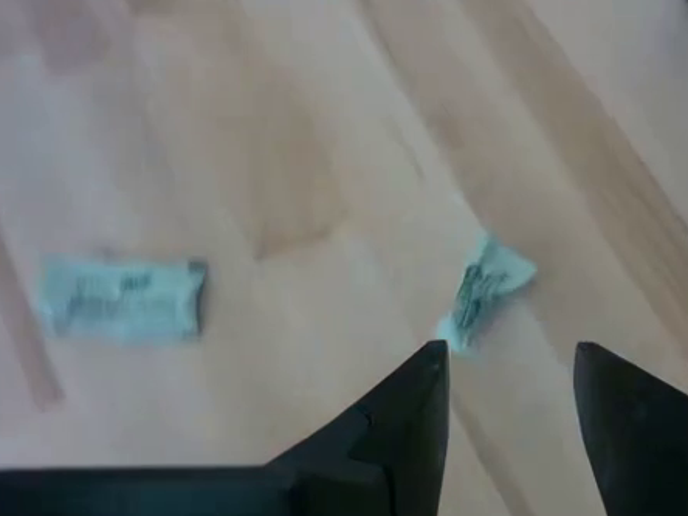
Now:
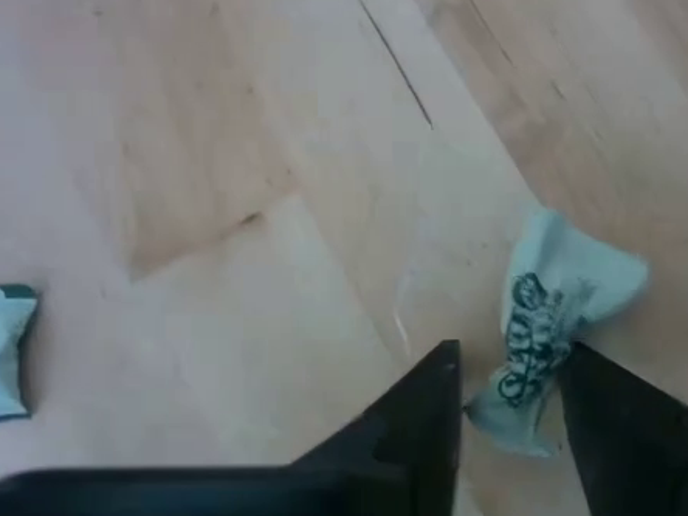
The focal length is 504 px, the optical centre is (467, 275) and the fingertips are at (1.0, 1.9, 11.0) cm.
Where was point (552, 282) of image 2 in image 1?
[486, 270]
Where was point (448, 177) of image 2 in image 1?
[434, 213]
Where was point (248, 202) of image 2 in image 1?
[323, 220]
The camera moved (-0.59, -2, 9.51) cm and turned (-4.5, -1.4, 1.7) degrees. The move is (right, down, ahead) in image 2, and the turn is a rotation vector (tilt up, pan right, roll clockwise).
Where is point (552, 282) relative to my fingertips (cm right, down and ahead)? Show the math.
In image 1: (486, 270)
Lens distortion: small
With the camera's turn undone = (486, 270) rotated by (4.5, 1.4, -1.7) degrees = (498, 230)
Parallax in x = 498 − 552 = -54 px
Pixels from centre = 498 − 467 = 31 px
Depth = (focal length × move right − pixels from centre × move ahead) / parallax = (504 × (-0.59) − 31 × 9.51) / (-54) = (-297.36 − 294.81) / (-54) = -592.17 / (-54) = 11.0 cm
Right of the camera = (x − centre x) × depth / focal length = (552 − 467) × 11.0 / 504 = 1.9 cm
Down from the camera = (y − centre y) × depth / focal length = (282 − 275) × 11.0 / 504 = 0.2 cm
Offset = (right, down, depth) − fingertips = (1.9, 0.2, 11.0) − (1.0, 1.9, 11.0) = (0.9, -1.7, 0.0) cm
Is that point where the fingertips would close? maybe
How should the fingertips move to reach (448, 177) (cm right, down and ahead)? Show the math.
In image 1: (434, 213)
Lens distortion: small
With the camera's turn undone = (434, 213) rotated by (4.5, 1.4, -1.7) degrees = (444, 173)
Parallax in x = 444 − 448 = -4 px, too small to triangulate
Depth by eye ≈ 11.6 cm
Right of the camera = (x − centre x) × depth / focal length = (448 − 467) × 11.6 / 504 = -0.4 cm
Down from the camera = (y − centre y) × depth / focal length = (177 − 275) × 11.6 / 504 = -2.3 cm
Offset = (right, down, depth) − fingertips = (-0.4, -2.3, 11.6) − (1.0, 1.9, 11.0) = (-1.4, -4.2, 0.6) cm
Is that point where the fingertips would close? no
